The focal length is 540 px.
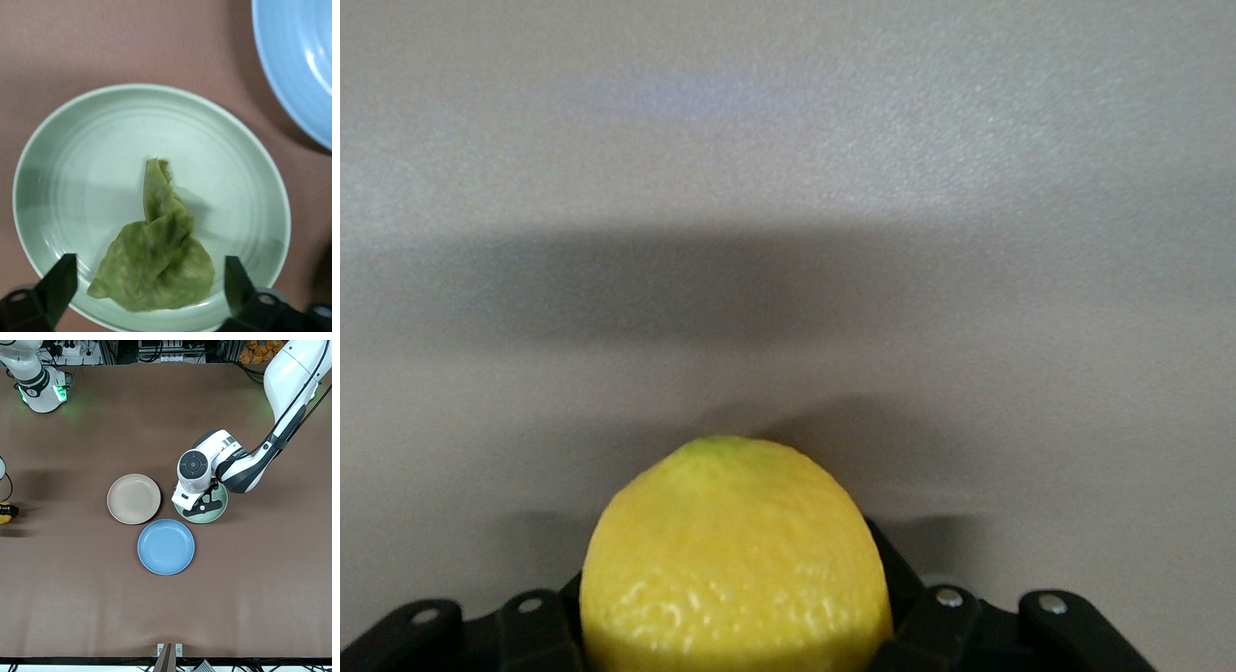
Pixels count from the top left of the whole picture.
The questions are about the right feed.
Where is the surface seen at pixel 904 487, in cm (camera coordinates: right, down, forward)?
(3.1, 4.1, 14.8)

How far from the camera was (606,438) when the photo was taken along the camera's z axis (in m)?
0.149

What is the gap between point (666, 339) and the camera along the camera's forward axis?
14.2cm

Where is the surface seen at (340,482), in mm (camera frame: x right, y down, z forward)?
(-131, 42, 156)

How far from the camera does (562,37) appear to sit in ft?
0.414

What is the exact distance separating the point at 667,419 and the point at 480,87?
0.094 m

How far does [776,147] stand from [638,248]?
0.139 feet

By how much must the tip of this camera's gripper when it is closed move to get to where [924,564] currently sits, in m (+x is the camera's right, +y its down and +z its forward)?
(0.049, 0.005, -0.011)

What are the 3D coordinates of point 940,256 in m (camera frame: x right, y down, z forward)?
(0.037, -0.020, 0.133)

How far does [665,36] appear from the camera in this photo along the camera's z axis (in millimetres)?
125

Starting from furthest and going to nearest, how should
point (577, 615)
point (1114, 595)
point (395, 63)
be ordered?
point (1114, 595), point (395, 63), point (577, 615)

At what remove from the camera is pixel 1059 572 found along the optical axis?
0.152 m

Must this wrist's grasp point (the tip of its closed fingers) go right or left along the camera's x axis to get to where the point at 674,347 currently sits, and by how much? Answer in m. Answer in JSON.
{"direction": "left", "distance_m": 0.020}

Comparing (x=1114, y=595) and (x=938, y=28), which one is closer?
(x=938, y=28)

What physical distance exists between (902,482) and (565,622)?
0.289 feet

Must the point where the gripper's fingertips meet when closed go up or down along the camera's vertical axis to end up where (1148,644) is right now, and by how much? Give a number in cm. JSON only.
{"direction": "down", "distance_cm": 2.9}

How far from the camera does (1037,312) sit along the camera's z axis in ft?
0.444

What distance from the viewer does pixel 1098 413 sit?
141 mm

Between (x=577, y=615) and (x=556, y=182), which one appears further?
(x=556, y=182)

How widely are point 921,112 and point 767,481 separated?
0.298 feet

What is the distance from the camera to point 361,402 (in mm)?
150

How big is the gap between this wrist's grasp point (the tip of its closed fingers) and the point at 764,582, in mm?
69

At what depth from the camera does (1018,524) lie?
0.149 m

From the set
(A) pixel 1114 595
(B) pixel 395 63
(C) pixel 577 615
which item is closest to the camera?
(C) pixel 577 615

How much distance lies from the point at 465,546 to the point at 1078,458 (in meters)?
0.176

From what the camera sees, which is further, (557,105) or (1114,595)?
(1114,595)

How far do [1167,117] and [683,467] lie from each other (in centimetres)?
13.6
